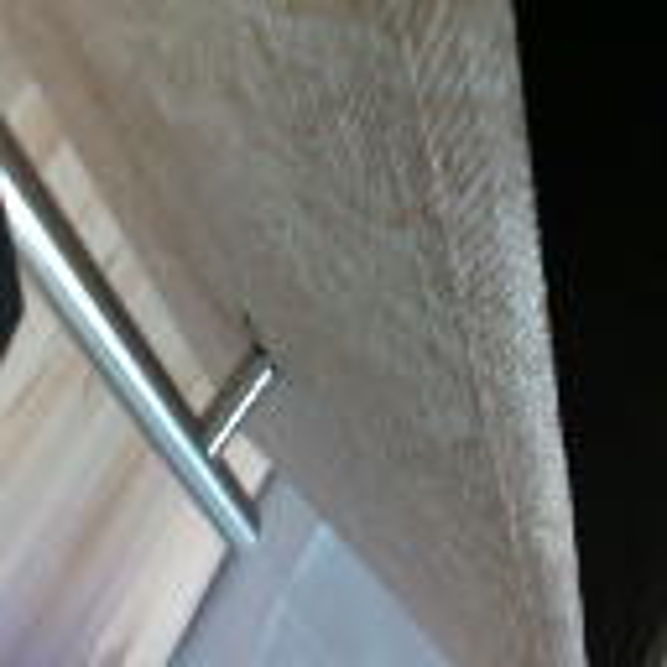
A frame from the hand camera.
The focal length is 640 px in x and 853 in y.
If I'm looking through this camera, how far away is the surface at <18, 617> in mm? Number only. 509
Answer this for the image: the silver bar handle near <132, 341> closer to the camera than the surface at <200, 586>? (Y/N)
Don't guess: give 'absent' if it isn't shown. Y
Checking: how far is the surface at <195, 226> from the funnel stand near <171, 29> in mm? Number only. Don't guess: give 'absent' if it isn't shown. absent
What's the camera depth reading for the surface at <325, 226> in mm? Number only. 96
